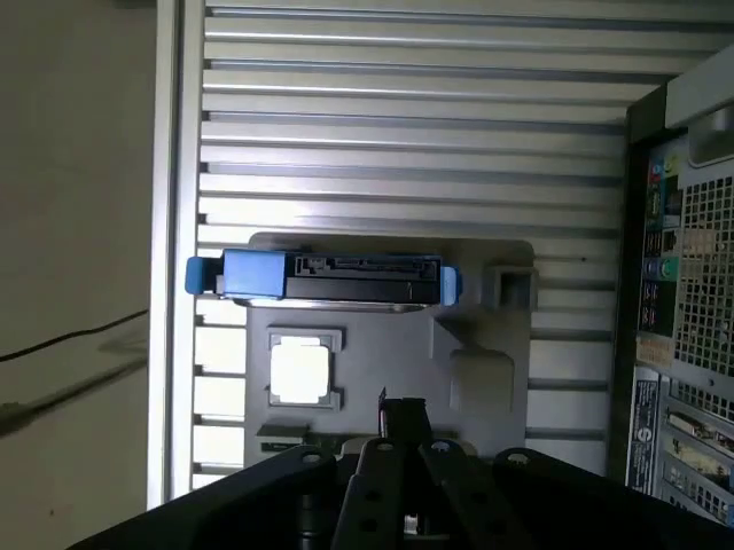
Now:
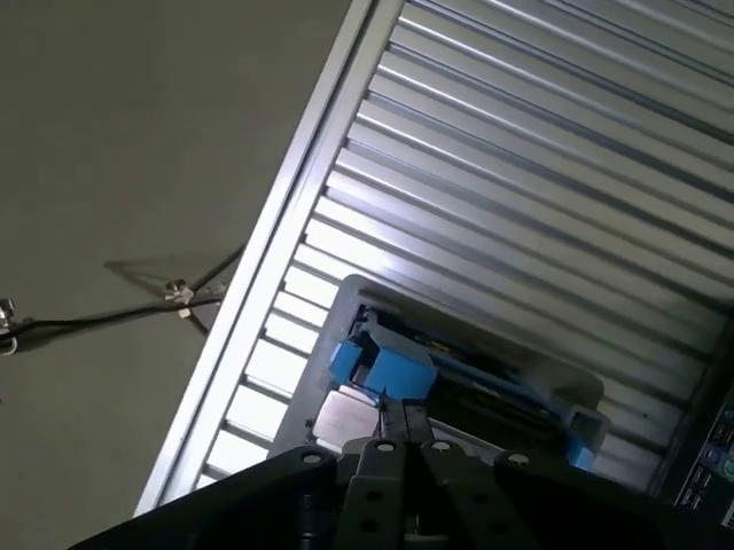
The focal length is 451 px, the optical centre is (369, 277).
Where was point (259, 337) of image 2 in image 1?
[196, 325]
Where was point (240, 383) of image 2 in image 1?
[195, 374]
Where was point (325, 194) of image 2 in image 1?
[204, 170]
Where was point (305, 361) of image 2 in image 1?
[244, 331]
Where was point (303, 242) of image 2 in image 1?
[202, 222]
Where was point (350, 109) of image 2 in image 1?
[197, 83]
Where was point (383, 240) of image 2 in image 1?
[276, 191]
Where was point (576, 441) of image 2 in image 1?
[444, 270]
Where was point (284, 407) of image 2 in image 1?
[245, 381]
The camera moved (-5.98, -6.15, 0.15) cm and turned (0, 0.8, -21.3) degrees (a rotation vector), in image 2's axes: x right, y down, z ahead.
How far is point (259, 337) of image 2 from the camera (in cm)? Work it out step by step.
Match in image 1: (196, 325)
Lens distortion: small
Without the rotation = (196, 325) rotated by (0, -0.8, 21.3) degrees = (183, 258)
Disparity in y = 258 − 337 = -79 px
Pixels from centre = 258 − 277 = -19 px
Depth = (focal length × move down − pixels from centre × move ahead) / disparity = (451 × (-6.15) − (-19) × 0.15) / (-79) = (-2773.65 − (-2.85)) / (-79) = -2770.8 / (-79) = 35.1 cm
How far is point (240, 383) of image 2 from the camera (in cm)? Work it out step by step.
Match in image 1: (195, 374)
Lens distortion: small
Without the rotation = (195, 374) rotated by (0, -0.8, 21.3) degrees = (164, 303)
Disparity in y = 303 − 383 = -80 px
Pixels from centre = 303 − 277 = 26 px
Depth = (focal length × move down − pixels from centre × move ahead) / disparity = (451 × (-6.15) − 26 × 0.15) / (-80) = (-2773.65 − 3.9) / (-80) = -2777.55 / (-80) = 34.7 cm
